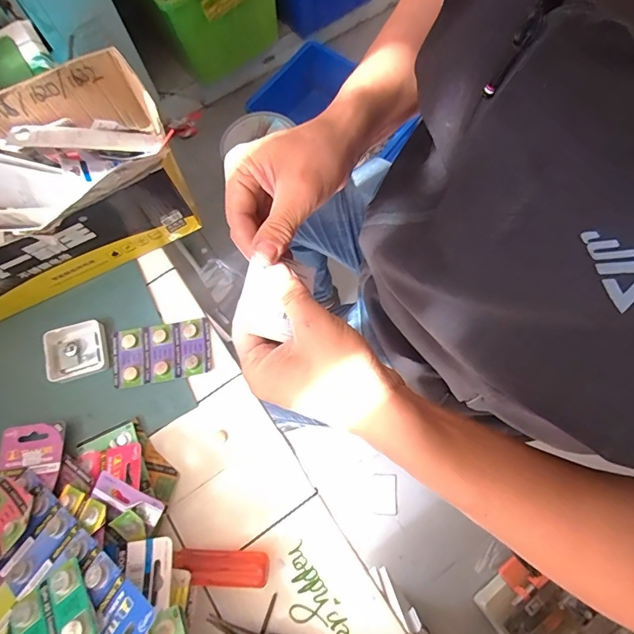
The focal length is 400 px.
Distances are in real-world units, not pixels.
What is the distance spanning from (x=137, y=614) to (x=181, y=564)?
0.050 meters

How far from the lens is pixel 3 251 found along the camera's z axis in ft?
0.951

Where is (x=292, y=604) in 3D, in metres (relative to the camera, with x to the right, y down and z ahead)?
(-0.017, 0.204, 0.286)

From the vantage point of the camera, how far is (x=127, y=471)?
0.297 meters

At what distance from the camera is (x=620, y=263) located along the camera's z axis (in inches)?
5.88

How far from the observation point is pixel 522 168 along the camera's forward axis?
0.564 feet

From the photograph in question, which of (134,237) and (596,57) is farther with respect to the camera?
(134,237)

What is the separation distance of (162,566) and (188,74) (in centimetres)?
137.3

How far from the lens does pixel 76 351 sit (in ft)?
1.120

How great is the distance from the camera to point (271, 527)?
0.303m

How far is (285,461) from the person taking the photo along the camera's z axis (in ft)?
1.042

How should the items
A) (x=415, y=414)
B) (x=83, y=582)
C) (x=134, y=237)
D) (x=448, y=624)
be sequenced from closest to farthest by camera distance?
(x=415, y=414) → (x=83, y=582) → (x=134, y=237) → (x=448, y=624)

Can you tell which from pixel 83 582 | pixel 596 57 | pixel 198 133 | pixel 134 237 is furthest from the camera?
pixel 198 133

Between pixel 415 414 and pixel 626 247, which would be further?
pixel 415 414

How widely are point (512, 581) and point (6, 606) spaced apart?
36.59 inches

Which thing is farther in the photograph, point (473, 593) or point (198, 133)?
point (198, 133)

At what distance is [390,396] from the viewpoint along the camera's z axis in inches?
8.95

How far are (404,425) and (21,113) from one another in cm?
40.3

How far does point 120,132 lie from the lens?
14.67 inches

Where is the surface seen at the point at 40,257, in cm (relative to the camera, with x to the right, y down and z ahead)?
(-21.6, -4.6, 31.4)

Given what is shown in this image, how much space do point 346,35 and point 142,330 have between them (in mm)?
1426

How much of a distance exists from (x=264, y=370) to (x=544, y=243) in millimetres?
164

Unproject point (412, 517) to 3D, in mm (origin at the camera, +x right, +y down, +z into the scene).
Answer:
(224, 473, 947)
